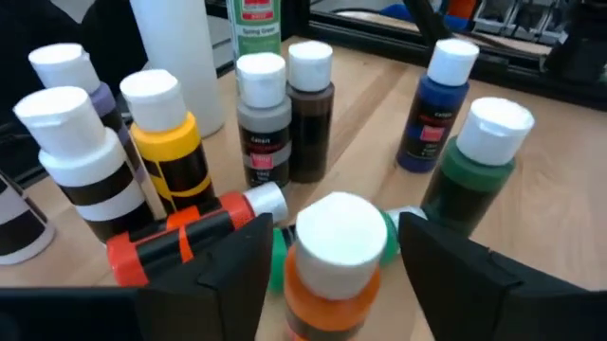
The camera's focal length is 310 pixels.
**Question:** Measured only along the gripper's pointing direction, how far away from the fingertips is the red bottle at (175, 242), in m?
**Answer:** Around 0.042 meters to go.

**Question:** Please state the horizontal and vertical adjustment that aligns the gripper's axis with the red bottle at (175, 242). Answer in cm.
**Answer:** You'd move 7.9 centimeters to the left and 3.5 centimeters down.

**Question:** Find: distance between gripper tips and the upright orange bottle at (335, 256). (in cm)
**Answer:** I'd put it at 2.8 centimeters.

